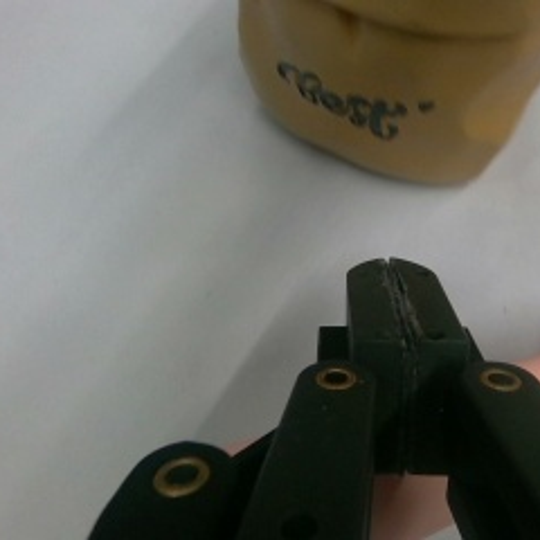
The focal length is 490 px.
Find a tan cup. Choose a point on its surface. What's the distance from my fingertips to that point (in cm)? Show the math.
Where the fingertips would meet: pixel (385, 302), depth ≈ 11.4 cm
Tan cup: pixel (394, 79), depth ≈ 9.9 cm
Forward = object depth − fingertip depth = 9.9 − 11.4 = -1.5 cm
Right of the fingertips ≈ 0.1 cm
Down from the fingertips ≈ -4.6 cm
Distance = √(forward² + right² + down²) = √((-1.5)² + 0.1² + (-4.6)²) = 4.8 cm
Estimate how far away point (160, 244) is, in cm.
14.1
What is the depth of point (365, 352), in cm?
7.8
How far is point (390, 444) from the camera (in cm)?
8.0
